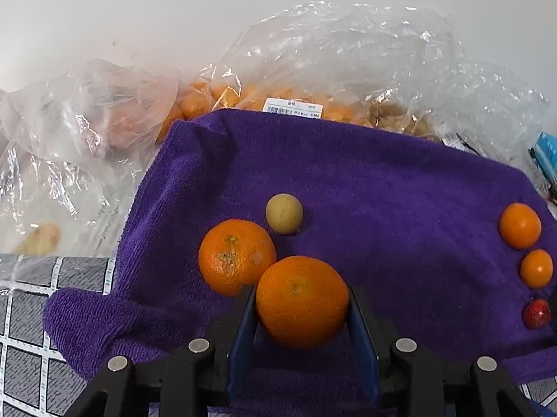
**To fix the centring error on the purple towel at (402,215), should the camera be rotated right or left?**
right

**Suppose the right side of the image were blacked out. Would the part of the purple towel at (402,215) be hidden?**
yes

